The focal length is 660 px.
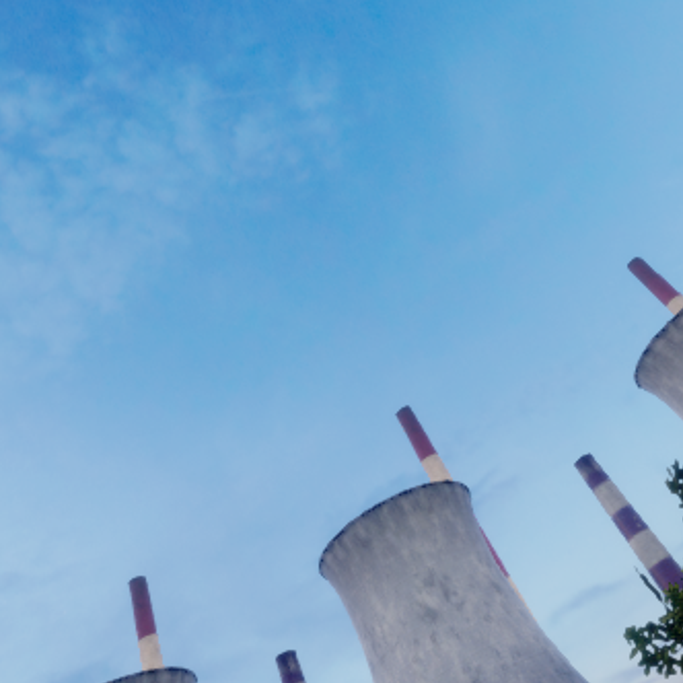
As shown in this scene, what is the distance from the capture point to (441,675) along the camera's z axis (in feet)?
273

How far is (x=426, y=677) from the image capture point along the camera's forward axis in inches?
3311

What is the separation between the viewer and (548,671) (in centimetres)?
8296

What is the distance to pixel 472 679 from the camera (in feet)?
268
